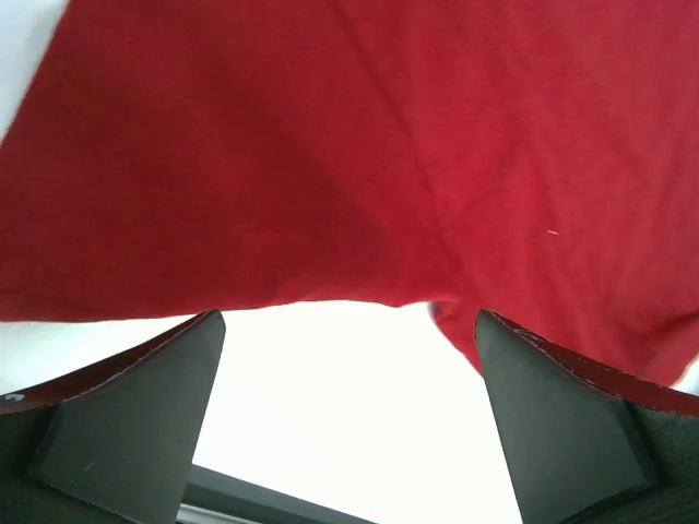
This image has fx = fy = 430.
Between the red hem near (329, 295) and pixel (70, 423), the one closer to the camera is pixel (70, 423).
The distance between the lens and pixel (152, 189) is 146 mm.
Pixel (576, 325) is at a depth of 255 mm.
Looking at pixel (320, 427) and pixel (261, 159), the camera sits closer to pixel (261, 159).
